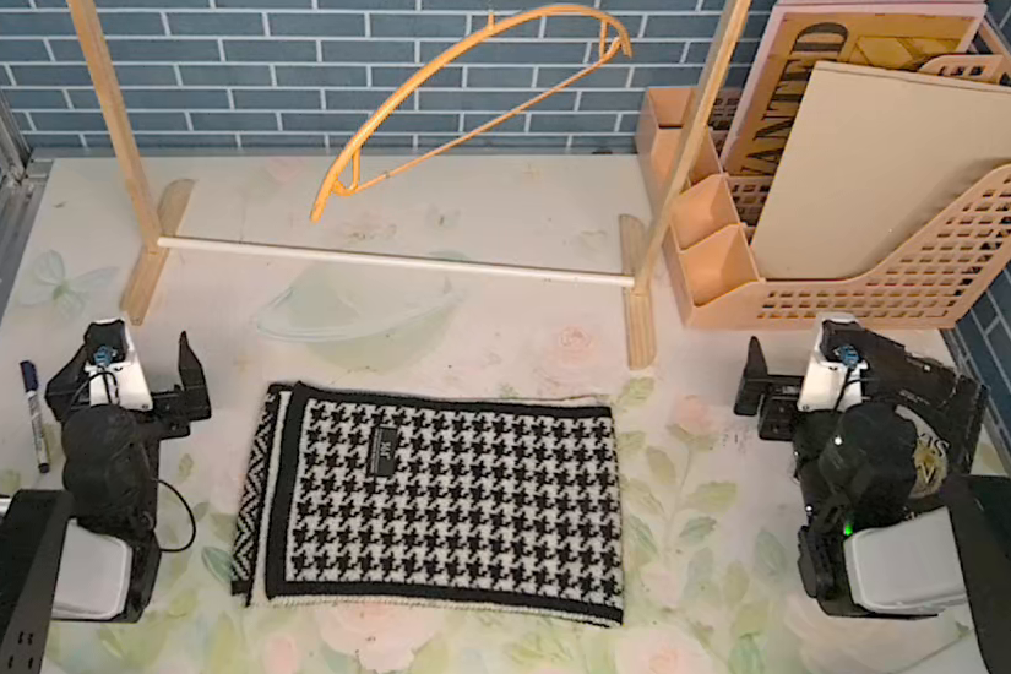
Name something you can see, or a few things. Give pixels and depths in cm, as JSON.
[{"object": "beige board in organizer", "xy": [881, 145], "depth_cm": 93.8}, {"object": "pink book in organizer", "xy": [802, 33], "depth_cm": 97.2}, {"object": "peach plastic file organizer", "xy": [882, 177], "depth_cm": 95.6}]
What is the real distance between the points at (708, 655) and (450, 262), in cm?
50.9
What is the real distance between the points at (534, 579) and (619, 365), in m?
0.276
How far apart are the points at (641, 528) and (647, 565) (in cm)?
3.7
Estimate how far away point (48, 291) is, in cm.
108.6
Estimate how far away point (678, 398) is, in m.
1.003
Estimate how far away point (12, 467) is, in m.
0.949
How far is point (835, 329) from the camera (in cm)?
78.3
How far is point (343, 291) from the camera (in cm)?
109.3
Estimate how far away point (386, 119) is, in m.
0.792
